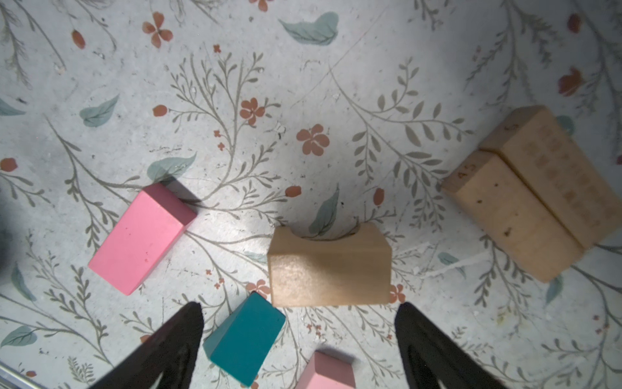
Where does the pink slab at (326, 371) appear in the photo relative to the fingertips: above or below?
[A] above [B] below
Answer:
B
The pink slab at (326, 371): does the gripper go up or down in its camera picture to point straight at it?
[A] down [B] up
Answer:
A
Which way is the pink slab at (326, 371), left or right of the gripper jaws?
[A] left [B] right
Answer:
B
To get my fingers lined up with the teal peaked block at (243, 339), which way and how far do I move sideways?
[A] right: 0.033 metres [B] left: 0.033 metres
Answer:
B
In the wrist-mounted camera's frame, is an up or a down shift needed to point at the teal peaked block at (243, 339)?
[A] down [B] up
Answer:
A
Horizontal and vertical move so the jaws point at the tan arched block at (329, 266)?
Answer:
right: 0.015 metres, up: 0.010 metres
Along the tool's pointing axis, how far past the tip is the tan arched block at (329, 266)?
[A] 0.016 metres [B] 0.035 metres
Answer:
A
